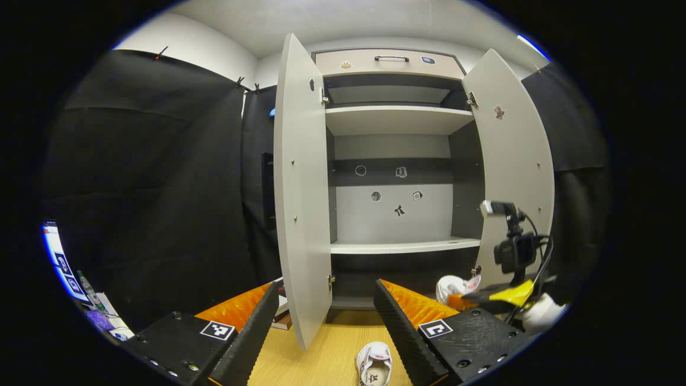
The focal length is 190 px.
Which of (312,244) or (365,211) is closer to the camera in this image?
(312,244)

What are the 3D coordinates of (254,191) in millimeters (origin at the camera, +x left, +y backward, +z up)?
(516, -1035, 13)

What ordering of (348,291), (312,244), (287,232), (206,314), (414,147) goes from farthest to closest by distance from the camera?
(414,147) > (348,291) > (312,244) > (287,232) > (206,314)

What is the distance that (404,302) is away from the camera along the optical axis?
0.102 metres

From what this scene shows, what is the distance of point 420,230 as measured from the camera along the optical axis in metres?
0.742

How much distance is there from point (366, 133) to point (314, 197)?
0.488 meters

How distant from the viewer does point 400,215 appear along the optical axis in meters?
0.751

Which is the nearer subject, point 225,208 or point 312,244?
point 312,244

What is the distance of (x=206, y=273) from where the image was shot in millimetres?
703

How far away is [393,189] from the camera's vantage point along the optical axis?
75.2 cm

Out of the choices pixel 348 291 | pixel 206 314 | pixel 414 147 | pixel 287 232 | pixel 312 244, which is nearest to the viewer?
pixel 206 314

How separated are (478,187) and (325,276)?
56.5 centimetres

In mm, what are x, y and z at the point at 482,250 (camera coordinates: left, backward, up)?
(-431, -444, -188)

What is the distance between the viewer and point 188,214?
68.9 centimetres

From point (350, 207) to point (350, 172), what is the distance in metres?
0.162

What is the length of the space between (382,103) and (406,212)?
56.8cm

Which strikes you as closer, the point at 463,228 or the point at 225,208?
the point at 463,228

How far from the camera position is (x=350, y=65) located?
0.559 metres

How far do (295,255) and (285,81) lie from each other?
328mm

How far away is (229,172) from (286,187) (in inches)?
36.30

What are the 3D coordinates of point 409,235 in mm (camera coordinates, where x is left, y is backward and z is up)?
(-282, -749, -198)

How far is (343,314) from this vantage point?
1.760 ft

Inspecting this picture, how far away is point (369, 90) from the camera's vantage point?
0.681 metres
